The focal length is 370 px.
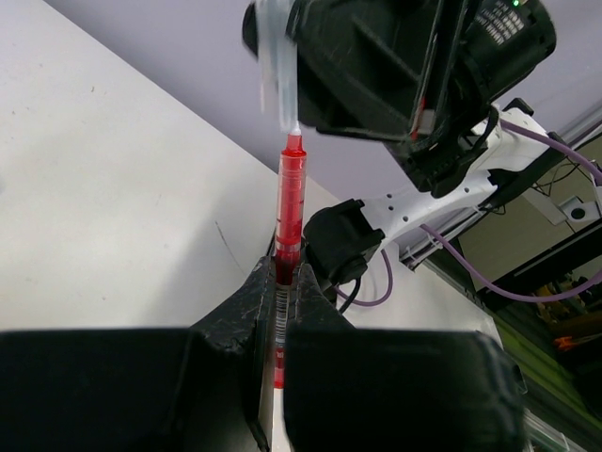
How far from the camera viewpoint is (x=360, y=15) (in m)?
0.134

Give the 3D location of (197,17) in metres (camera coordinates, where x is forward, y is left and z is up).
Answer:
(0.605, 0.172, 0.350)

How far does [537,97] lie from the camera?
1.949 feet

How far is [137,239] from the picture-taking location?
16.40 inches

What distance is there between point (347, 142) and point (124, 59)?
0.430m

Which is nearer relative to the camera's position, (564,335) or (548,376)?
(548,376)

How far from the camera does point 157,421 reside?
1.29 inches

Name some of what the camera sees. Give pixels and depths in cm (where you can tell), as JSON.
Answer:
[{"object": "pen", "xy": [290, 212], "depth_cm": 12.7}, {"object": "clear plastic cap", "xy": [280, 75]}]

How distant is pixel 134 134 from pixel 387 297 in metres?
0.475

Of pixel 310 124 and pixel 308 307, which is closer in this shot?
pixel 308 307

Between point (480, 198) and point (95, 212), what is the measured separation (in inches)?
18.43

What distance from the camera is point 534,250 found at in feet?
9.608

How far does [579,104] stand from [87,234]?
73.6 centimetres

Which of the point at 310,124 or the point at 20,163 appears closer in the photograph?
the point at 310,124

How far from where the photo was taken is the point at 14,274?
1.036 feet

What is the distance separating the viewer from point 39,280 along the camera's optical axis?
32.5cm

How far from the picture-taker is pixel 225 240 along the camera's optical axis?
1.651ft

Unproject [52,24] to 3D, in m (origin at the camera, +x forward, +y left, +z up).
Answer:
(0.562, 0.383, 0.314)
